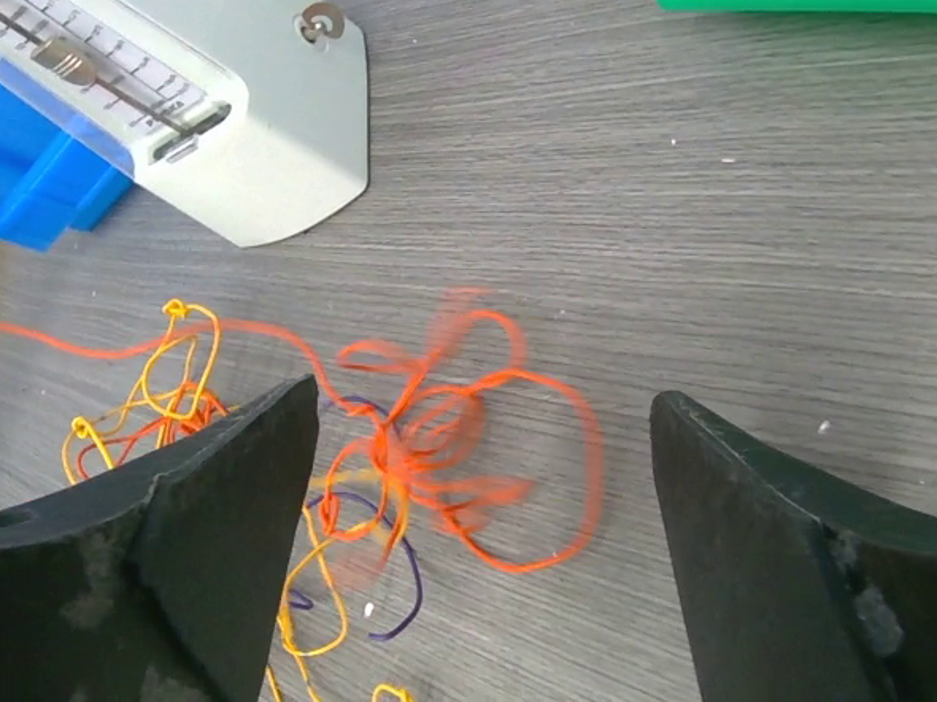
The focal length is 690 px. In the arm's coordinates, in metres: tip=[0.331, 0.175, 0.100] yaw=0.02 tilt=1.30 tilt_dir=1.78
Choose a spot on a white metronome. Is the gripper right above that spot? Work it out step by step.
White metronome: at (189, 62)
Where the gripper would land: (634, 458)
Offset right in the picture ≈ -0.134 m
Offset up in the picture ≈ 0.151 m
Picture right, in the arm's axes = (cos(yaw), sin(yaw)) = (cos(0.02), sin(0.02)) = (1.000, 0.020)
Picture up, in the arm's axes = (-sin(yaw), cos(yaw)) = (-0.020, 1.000)
Move = offset right * picture right + offset up * picture up = -0.134 * (1.000, 0.020) + 0.151 * (-0.020, 1.000) = (-0.137, 0.148) m
Target = tip + move = (0.331, 0.175) + (-0.137, 0.148) = (0.194, 0.323) m
Length of the move = sqrt((-0.137)^2 + 0.148^2) = 0.202 m
Lined up (within 0.02 m)? 0.202 >= 0.02, so no
